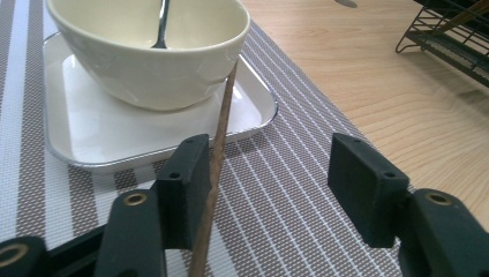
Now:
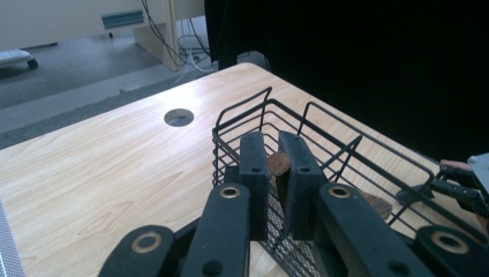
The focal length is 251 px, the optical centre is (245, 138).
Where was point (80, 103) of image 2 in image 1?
hidden
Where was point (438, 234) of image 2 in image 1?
on the gripper
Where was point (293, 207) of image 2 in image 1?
on the gripper
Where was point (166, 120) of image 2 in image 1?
[336, 0]
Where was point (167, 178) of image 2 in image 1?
[350, 28]
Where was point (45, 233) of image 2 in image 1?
[271, 25]
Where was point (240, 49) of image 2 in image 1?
hidden
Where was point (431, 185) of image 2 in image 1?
out of view
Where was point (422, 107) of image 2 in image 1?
out of view
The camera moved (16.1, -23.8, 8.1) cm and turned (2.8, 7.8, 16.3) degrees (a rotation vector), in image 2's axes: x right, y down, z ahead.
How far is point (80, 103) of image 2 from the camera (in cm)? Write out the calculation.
In image 1: hidden, so can't triangulate
Depth ≈ 137.8 cm
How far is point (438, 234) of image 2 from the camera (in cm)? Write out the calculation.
In image 1: it moves with the camera, so can't triangulate
Depth ≈ 5.6 cm
